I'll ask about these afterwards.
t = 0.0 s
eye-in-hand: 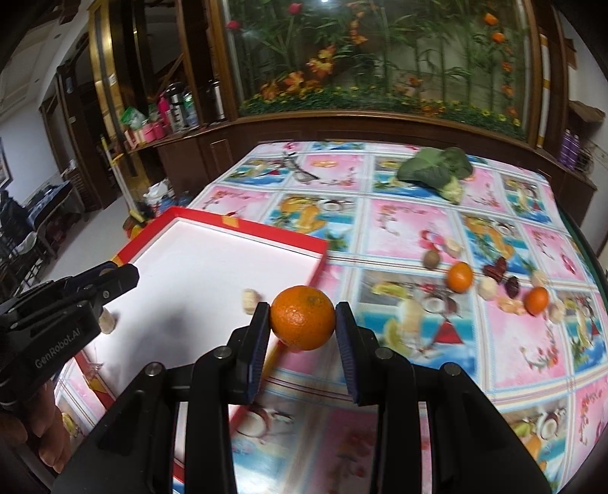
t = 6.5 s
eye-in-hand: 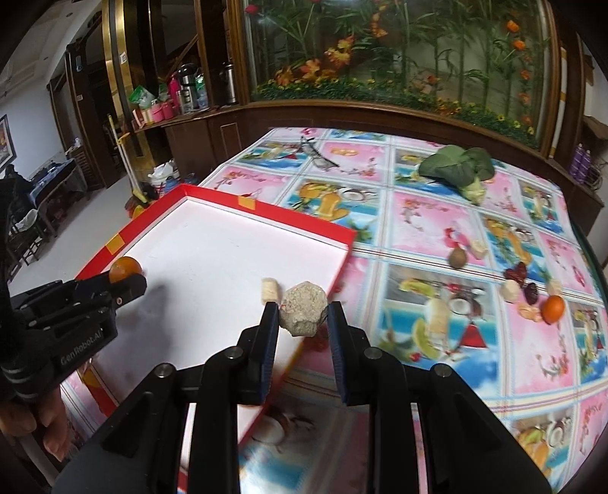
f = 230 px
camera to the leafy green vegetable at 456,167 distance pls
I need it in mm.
288

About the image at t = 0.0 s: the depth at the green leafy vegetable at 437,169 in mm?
307

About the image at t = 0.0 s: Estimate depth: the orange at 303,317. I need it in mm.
108

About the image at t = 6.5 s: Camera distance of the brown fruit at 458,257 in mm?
196

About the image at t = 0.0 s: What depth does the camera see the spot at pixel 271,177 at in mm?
428

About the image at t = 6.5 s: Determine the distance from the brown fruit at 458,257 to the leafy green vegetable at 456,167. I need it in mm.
184

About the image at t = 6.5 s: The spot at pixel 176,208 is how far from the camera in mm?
296

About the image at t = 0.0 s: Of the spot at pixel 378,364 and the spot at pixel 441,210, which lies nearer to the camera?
spot at pixel 378,364

